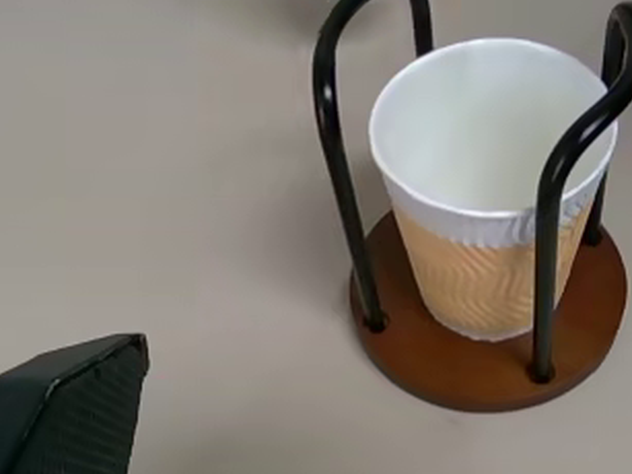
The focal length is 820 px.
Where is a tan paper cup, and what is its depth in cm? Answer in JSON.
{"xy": [468, 122], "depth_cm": 27.9}
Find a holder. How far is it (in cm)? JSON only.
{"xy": [441, 367], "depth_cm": 29.8}
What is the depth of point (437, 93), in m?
0.270
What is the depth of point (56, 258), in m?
0.369
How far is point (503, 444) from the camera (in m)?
0.289
